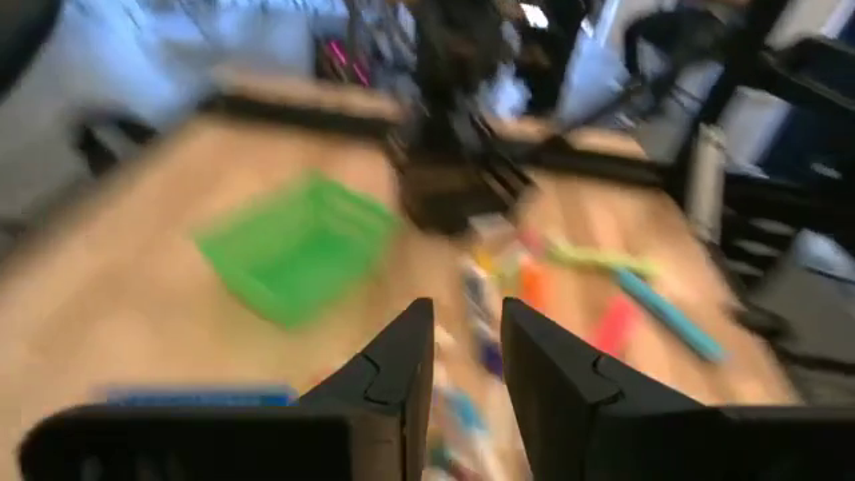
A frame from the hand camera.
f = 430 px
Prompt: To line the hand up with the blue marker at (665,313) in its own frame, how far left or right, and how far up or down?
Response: right 0.222 m / down 0.154 m

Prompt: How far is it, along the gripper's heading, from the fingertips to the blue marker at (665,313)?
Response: 0.282 m

